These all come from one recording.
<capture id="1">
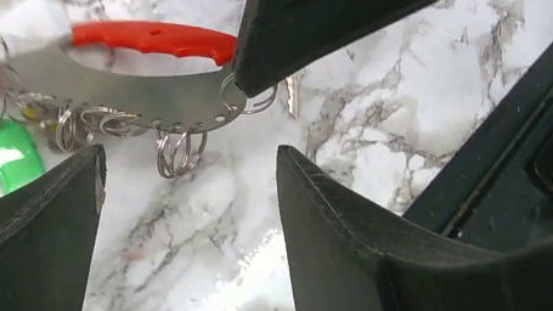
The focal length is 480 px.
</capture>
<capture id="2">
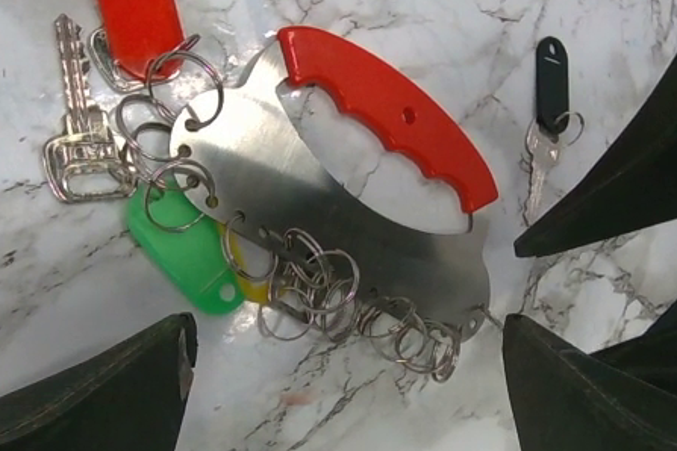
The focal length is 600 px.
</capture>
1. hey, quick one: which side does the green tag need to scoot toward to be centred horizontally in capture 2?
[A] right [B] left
A
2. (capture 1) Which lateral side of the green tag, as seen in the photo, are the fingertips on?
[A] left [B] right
B
